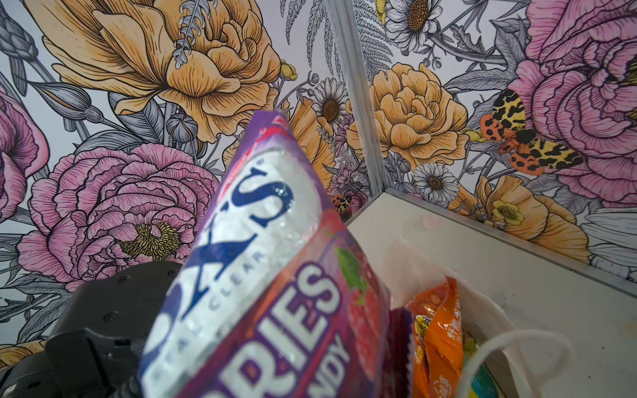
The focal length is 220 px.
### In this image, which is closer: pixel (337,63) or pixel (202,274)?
Pixel (202,274).

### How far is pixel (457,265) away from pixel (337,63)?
530 mm.

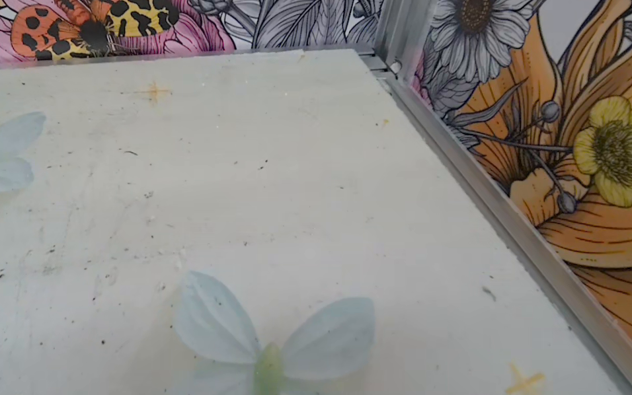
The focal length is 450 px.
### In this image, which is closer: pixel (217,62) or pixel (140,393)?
Pixel (140,393).

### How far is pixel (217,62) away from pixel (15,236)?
228 mm.

